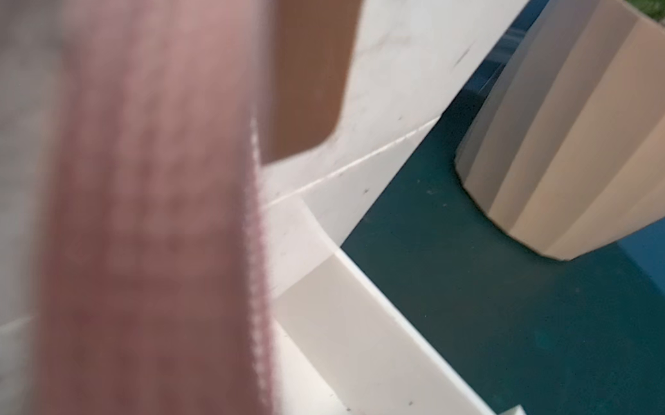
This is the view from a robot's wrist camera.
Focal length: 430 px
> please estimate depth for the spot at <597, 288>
approx. 16.3 inches
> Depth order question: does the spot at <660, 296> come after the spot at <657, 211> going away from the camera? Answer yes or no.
yes
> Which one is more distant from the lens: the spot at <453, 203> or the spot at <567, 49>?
the spot at <453, 203>
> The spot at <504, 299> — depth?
approx. 13.6 inches
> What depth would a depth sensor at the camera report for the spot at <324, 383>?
approx. 8.7 inches
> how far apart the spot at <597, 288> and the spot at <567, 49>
approx. 7.7 inches
